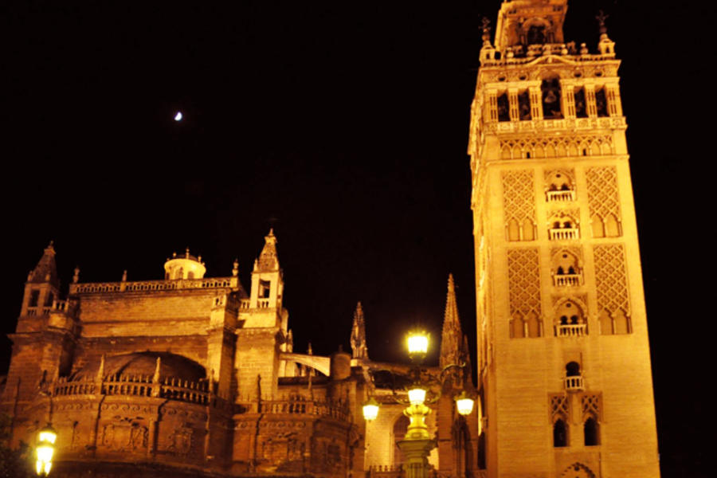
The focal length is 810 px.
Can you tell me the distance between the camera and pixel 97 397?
33.8m

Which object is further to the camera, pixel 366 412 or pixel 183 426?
pixel 183 426

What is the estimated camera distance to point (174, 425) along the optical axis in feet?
112

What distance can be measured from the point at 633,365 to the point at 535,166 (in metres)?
10.3

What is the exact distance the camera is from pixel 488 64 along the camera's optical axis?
41594 millimetres

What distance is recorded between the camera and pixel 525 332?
116 feet

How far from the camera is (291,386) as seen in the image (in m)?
42.3

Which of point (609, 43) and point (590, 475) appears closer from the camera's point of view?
point (590, 475)

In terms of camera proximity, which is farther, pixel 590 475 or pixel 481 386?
pixel 481 386

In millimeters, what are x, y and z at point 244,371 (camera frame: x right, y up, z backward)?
(-5475, -6398, -39000)

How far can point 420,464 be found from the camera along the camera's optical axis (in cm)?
1581

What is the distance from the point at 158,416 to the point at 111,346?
7.85 meters

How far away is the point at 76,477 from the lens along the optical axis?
106ft

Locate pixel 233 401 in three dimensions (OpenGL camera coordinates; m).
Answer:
(-5.95, -7.69, -38.38)

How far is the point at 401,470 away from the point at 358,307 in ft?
52.0

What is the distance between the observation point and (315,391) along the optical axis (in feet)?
138

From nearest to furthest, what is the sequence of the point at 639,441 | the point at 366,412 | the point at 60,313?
the point at 366,412, the point at 639,441, the point at 60,313

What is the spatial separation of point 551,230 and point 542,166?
3.26 meters

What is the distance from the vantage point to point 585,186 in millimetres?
37562

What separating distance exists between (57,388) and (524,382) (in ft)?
65.4

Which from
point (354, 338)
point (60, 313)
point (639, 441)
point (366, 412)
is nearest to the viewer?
point (366, 412)

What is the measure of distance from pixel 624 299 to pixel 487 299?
651cm

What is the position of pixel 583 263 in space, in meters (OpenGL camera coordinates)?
(10.03, -1.08, -36.03)
